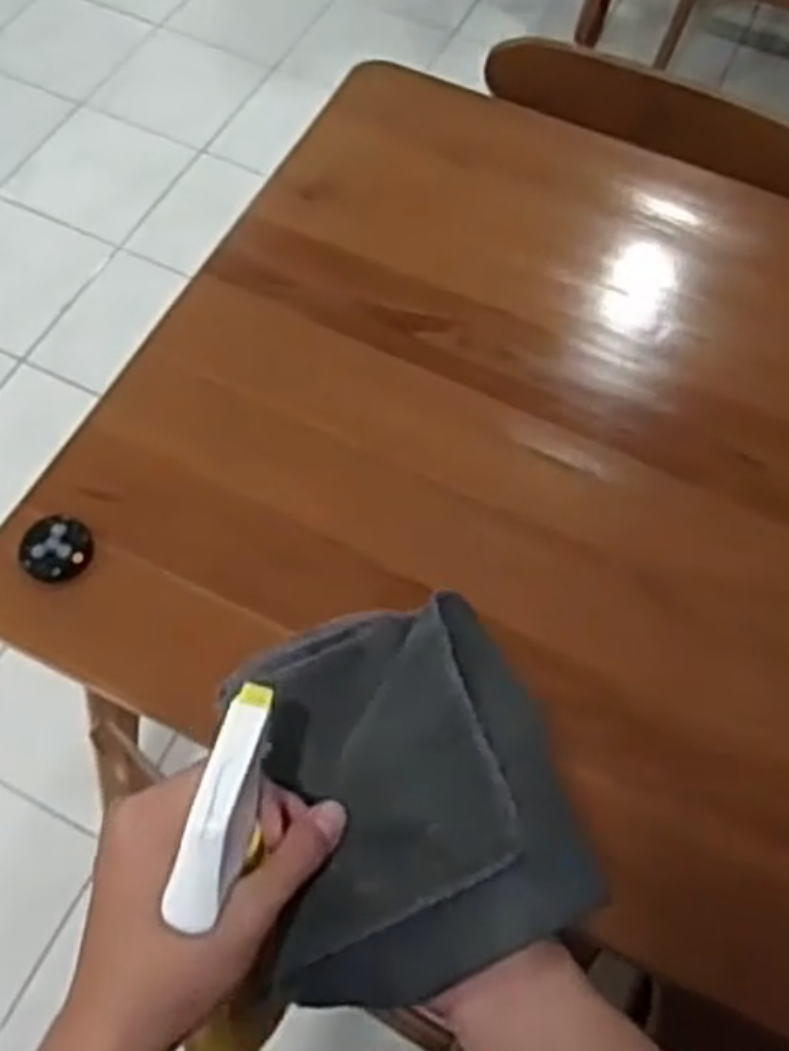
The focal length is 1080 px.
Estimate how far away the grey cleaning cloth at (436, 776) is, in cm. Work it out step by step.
Opposite edges: (316, 628), (453, 988)
Physical size ~ 18.7 cm
Size in pixels = sqrt((453 - 316)**2 + (988 - 628)**2) = 385 px
Depth = focal length * physical size / size in pixels = 1080 * 18.7 / 385 = 52.5 cm
